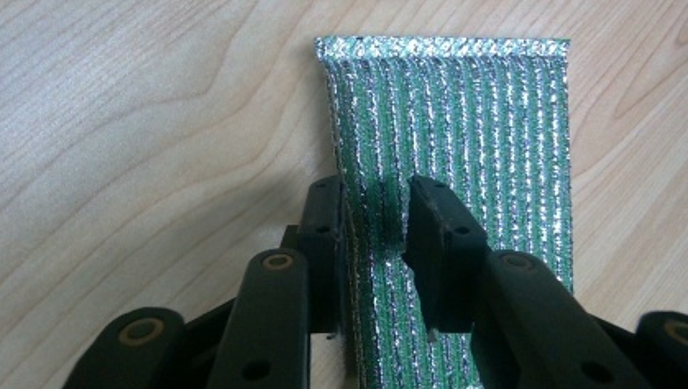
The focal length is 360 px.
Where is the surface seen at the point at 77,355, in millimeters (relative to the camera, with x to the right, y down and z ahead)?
(-78, 47, 103)

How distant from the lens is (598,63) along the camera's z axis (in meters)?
0.15

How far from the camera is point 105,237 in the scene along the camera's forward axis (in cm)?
10.3

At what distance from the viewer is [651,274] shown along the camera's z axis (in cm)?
16.6

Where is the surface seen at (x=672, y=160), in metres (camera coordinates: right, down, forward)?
(0.153, -0.016, 0.166)

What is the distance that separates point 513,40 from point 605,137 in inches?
2.88

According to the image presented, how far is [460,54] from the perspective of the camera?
110 millimetres

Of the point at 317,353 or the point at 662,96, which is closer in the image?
the point at 317,353

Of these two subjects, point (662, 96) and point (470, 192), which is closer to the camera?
point (470, 192)

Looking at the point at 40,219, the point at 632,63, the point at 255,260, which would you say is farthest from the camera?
the point at 632,63

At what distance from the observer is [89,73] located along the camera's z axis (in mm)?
99

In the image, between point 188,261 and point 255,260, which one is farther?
point 188,261

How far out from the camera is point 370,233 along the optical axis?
10.3 centimetres

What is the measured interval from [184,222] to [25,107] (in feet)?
0.17

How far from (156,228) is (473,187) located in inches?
3.95

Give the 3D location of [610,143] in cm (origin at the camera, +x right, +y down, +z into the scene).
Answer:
(11.6, -2.2, 15.4)

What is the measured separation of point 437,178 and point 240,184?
0.06 m

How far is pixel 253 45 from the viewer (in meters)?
0.11

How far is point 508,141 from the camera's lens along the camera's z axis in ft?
0.39

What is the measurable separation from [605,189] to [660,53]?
6.7cm

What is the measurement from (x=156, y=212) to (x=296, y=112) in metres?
0.05

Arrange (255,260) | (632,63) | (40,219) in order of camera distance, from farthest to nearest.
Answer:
1. (632,63)
2. (40,219)
3. (255,260)

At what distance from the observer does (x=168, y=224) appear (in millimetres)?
107
